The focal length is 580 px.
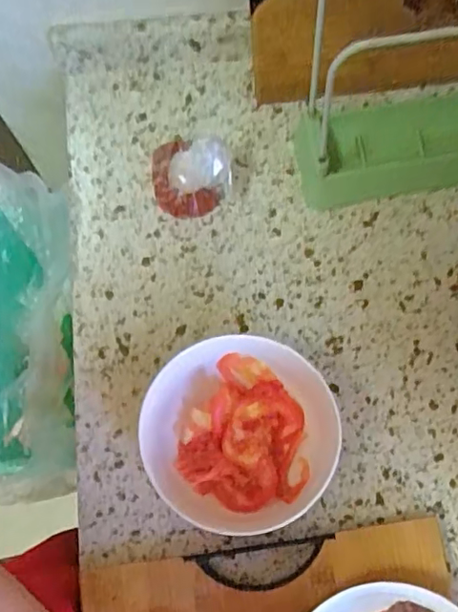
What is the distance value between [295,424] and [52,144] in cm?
48.3

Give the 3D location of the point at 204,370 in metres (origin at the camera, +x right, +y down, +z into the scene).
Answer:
(-0.019, 0.058, 0.482)

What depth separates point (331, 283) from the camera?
0.540m

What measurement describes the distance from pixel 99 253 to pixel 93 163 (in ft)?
0.296

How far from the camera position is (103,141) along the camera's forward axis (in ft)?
1.984

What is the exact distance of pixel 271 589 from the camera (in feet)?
1.365

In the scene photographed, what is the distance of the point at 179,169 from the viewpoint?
1.740ft

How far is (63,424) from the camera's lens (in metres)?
0.556

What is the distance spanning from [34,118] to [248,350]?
0.418 m

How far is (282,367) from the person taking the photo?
18.02 inches

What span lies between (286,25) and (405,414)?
1.134ft

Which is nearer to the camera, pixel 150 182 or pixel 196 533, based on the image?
pixel 196 533

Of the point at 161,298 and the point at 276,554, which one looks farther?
the point at 161,298

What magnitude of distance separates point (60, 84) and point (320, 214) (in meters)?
0.304

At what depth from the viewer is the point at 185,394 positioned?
48.4 cm

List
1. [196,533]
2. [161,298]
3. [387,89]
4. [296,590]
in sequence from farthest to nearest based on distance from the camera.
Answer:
[387,89] → [161,298] → [196,533] → [296,590]

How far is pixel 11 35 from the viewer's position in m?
0.612

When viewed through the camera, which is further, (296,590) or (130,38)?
(130,38)

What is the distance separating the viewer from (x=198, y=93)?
629 millimetres

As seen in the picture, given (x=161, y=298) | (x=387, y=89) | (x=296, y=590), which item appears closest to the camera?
(x=296, y=590)

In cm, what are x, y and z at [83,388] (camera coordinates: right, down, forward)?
(-12.8, 7.9, 52.3)

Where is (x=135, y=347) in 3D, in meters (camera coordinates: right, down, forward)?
(-0.083, 0.043, 0.530)

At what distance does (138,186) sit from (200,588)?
375 mm
